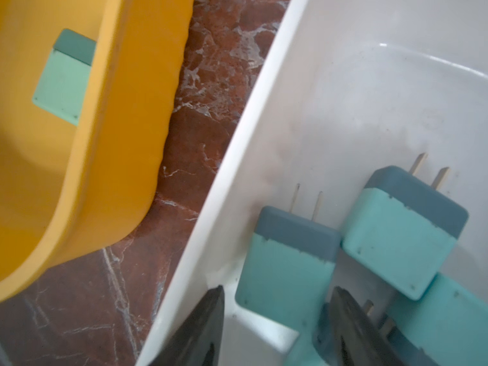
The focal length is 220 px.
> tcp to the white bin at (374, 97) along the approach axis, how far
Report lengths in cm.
The white bin at (374, 97) is 7.4 cm ahead.
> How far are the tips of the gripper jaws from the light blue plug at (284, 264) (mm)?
The fingertips are 14 mm from the light blue plug at (284, 264).
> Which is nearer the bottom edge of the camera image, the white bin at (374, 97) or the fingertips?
The fingertips are nearer the bottom of the camera image than the white bin at (374, 97).
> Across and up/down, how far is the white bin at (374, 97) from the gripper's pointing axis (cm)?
Aligning the claw with the white bin at (374, 97) in the gripper's frame takes 5.8 cm to the right and 6.8 cm up.
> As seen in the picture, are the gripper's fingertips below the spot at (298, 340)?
No.
